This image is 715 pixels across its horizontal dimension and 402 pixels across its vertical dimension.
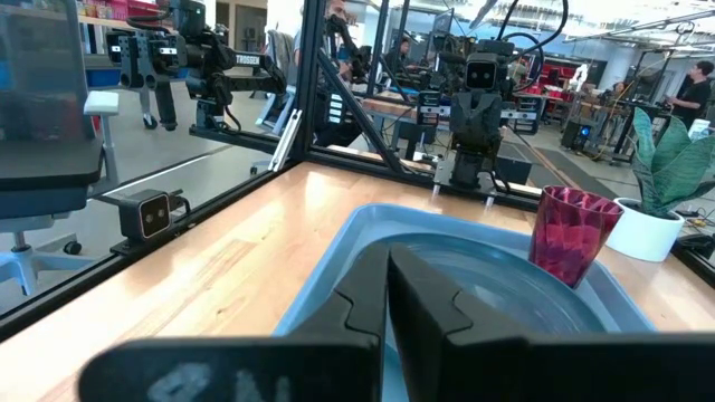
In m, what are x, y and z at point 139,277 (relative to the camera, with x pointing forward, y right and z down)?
(0.374, -0.227, 0.079)

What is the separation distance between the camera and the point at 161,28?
0.76 metres

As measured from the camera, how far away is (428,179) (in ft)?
2.55

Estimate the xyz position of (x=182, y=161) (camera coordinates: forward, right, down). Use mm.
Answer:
(2993, -1449, -339)

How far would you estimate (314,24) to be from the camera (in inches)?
29.20

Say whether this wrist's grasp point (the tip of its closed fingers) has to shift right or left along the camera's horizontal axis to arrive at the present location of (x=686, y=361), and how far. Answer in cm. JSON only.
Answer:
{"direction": "right", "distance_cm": 2.1}

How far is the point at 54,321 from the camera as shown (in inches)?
12.09

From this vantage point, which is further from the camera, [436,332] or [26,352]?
[26,352]

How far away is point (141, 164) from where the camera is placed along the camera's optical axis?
279.3 cm

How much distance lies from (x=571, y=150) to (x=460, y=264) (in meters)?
5.40

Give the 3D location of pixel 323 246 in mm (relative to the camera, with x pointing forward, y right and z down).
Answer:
(487, -45, 59)

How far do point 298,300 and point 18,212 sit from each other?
126.9 cm

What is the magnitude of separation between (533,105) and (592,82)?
5520 mm

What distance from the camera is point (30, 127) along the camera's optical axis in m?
1.28

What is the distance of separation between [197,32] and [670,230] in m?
0.97

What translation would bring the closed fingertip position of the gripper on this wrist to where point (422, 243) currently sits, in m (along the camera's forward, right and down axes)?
(0.407, 0.084, 0.041)

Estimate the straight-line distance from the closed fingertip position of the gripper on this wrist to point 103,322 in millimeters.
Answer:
321

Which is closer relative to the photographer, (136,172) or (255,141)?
(255,141)

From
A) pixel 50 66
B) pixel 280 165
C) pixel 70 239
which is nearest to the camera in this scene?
pixel 280 165

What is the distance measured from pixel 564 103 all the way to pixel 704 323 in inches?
209.23

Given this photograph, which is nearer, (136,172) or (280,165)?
(280,165)

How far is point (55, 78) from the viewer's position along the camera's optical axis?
1.27m

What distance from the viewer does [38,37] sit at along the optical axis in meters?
1.22

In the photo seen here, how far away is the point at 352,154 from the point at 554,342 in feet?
2.70

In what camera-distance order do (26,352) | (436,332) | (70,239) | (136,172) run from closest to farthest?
(436,332) → (26,352) → (70,239) → (136,172)

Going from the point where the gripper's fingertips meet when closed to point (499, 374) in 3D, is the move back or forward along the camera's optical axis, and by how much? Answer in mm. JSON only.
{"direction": "back", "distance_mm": 66}

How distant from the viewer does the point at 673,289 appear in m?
0.52
